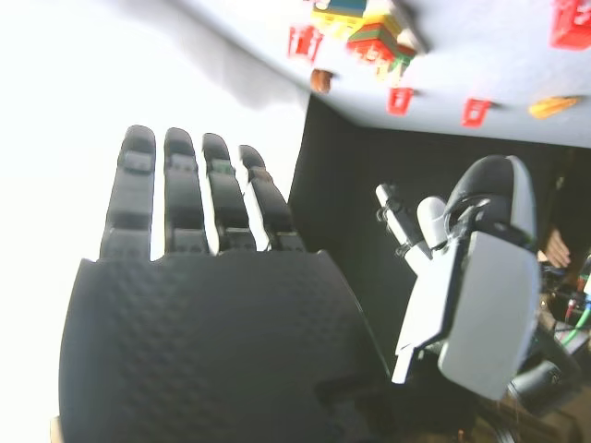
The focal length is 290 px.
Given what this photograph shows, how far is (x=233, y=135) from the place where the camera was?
1.723 ft

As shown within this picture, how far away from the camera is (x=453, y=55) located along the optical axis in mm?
367

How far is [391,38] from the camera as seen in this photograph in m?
0.318

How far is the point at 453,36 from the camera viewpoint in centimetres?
32.8

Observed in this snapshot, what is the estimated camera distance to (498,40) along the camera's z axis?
313 millimetres

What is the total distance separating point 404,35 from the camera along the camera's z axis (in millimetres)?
327

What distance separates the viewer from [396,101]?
533 mm

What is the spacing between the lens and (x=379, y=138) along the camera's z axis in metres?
0.882

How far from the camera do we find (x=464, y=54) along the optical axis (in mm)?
360
